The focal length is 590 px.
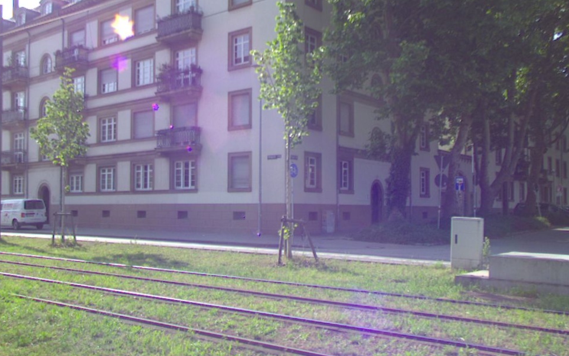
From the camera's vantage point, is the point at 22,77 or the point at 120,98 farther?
the point at 22,77

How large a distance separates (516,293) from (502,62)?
16.2m

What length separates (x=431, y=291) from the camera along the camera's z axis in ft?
34.6

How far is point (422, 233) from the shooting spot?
25.0 meters

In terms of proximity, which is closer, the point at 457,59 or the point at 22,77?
the point at 457,59

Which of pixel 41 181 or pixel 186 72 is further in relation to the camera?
pixel 41 181

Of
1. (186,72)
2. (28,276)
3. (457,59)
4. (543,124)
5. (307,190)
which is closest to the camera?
(28,276)

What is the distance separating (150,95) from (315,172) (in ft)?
36.9

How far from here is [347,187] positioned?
34262 mm

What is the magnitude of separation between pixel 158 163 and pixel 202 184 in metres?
3.92

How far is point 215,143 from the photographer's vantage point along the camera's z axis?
31682 mm

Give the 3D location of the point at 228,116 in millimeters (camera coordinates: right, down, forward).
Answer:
(-3012, -3204, 31209)

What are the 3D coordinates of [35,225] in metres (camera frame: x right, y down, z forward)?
(-15.89, 2.94, 36.07)

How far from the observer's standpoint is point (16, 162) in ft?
148

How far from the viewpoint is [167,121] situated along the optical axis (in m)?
34.0

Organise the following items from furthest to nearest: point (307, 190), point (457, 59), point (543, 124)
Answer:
point (543, 124) → point (307, 190) → point (457, 59)

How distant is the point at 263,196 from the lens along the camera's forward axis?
29606 mm

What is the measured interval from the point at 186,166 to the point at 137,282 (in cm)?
2416

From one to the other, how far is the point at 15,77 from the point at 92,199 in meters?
13.4

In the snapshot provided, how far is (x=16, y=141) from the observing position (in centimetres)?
4463

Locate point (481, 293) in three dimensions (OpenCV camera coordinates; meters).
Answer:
(3.30, 1.91, 10.34)

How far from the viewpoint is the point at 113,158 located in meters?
36.9

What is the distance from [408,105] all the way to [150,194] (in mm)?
16961
